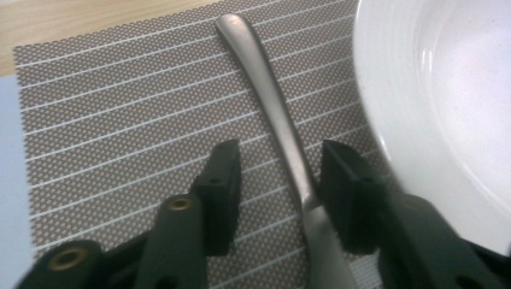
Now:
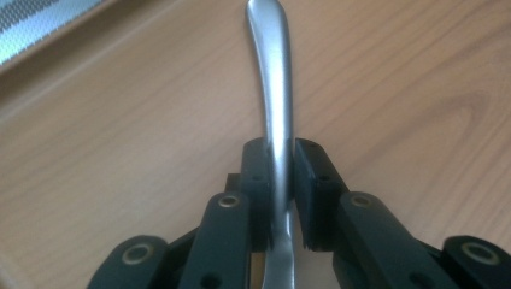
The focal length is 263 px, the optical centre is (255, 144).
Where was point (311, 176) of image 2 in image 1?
on the gripper
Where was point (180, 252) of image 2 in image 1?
on the gripper
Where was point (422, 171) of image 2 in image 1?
out of view
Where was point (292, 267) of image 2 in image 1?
moved
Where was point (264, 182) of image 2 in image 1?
on the gripper
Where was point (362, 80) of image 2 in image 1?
out of view
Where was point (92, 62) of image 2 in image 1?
out of view
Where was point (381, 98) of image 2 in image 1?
out of view
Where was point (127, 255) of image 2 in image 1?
on the gripper
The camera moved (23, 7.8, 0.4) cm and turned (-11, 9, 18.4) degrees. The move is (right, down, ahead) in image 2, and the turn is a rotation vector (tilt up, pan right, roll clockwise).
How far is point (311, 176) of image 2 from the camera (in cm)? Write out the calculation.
In image 1: it moves with the camera, so can't triangulate
Depth ≈ 7.6 cm
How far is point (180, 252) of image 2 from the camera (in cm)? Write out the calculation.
In image 1: it moves with the camera, so can't triangulate
Depth ≈ 6.4 cm
